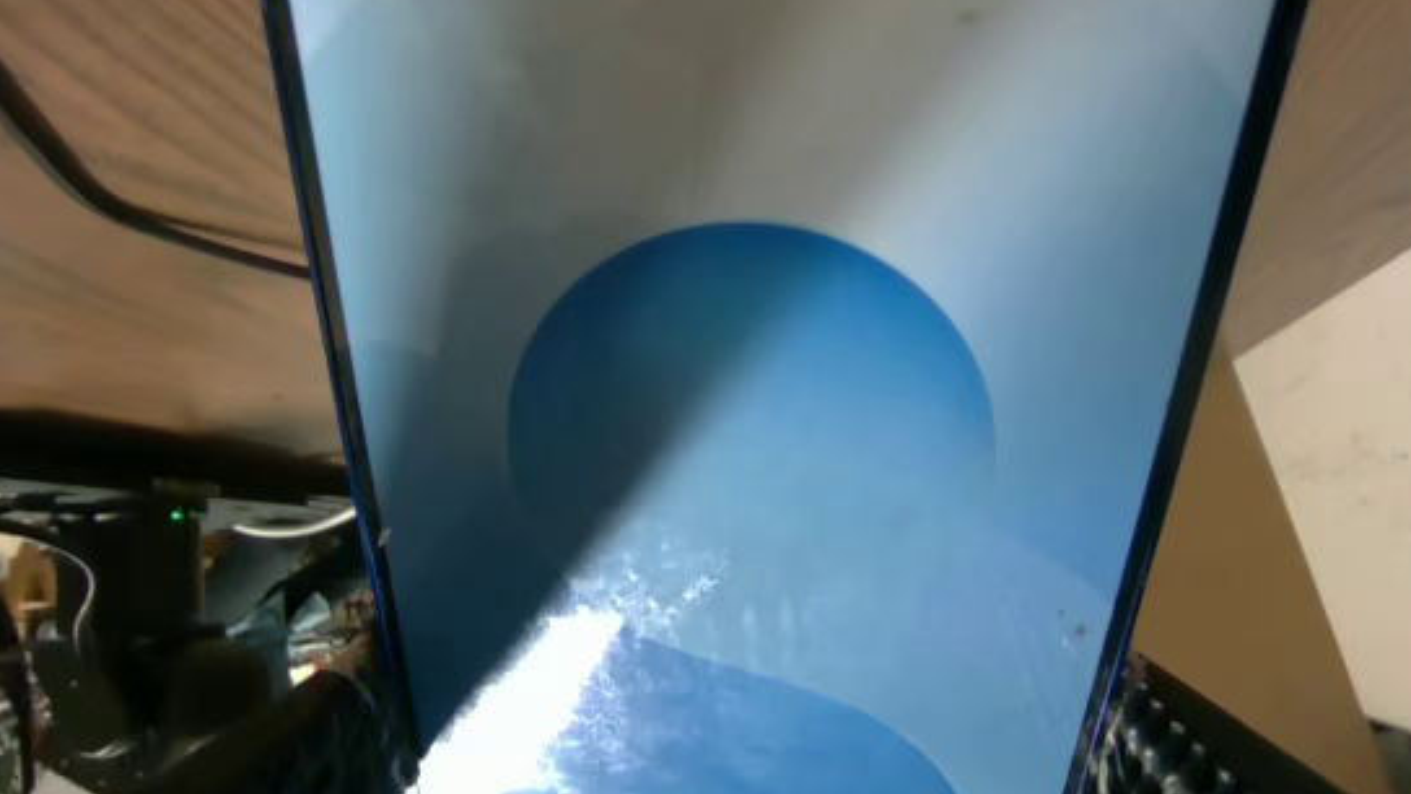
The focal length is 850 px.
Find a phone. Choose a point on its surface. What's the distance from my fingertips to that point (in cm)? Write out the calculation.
Where the fingertips would meet: pixel (743, 691), depth ≈ 9.5 cm
Phone: pixel (776, 195), depth ≈ 6.9 cm
Forward = object depth − fingertip depth = 6.9 − 9.5 = -2.6 cm
Right of the fingertips ≈ 0.3 cm
Down from the fingertips ≈ -5.0 cm
Total distance = √(forward² + right² + down²) = √((-2.6)² + 0.3² + (-5.0)²) = 5.6 cm
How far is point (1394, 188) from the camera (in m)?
0.428
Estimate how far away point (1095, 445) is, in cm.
7.6
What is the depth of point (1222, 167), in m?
0.067
